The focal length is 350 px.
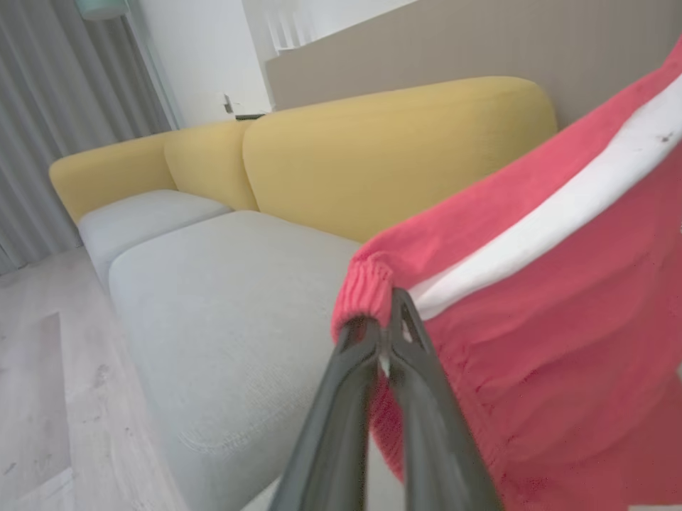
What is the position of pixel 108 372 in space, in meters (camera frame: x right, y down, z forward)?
(-0.801, 0.406, 1.251)

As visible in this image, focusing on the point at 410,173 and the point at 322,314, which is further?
the point at 410,173

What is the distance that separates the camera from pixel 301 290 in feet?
2.30

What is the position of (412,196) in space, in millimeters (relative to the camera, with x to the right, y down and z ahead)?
(163, -133, 782)

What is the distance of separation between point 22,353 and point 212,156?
1145mm

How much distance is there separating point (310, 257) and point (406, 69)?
2.173 feet

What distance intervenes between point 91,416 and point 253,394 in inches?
34.67

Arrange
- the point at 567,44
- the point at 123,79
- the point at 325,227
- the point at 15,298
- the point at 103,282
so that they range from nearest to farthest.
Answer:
the point at 567,44, the point at 325,227, the point at 103,282, the point at 15,298, the point at 123,79

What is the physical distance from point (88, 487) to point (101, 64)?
3075 millimetres

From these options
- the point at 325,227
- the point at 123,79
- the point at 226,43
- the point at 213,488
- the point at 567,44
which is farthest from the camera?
the point at 123,79

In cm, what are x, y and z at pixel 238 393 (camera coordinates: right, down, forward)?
(-14.6, 19.8, 50.3)

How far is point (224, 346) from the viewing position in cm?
59.7

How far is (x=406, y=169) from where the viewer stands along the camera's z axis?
77.3 cm

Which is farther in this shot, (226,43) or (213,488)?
(226,43)

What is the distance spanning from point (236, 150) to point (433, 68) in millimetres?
874

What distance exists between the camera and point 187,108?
2.62 meters

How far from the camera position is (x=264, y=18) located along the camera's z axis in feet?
5.23

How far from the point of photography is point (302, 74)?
1.46m

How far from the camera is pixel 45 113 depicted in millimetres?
2688

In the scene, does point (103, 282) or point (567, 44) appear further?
point (103, 282)

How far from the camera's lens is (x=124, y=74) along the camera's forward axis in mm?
2924

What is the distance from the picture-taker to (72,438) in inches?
39.18

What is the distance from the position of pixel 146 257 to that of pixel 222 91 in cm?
132.0
